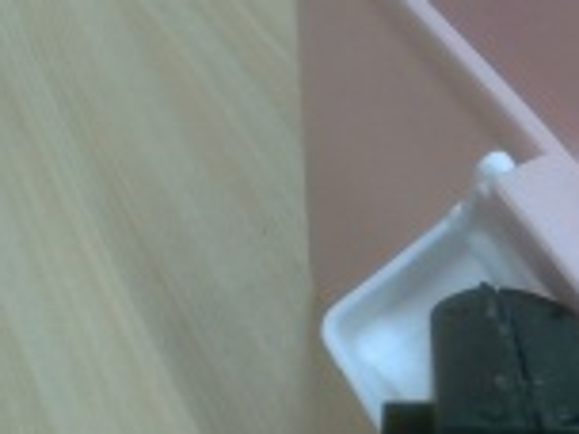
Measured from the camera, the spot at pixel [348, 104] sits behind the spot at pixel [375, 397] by 0.069 m.
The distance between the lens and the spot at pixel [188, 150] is 0.282 m.
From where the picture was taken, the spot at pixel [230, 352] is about 0.233 m away.
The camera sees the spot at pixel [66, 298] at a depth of 0.245 m.
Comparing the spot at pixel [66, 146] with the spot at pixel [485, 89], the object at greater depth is the spot at pixel [66, 146].
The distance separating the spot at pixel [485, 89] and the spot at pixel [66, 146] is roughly 0.199 m.
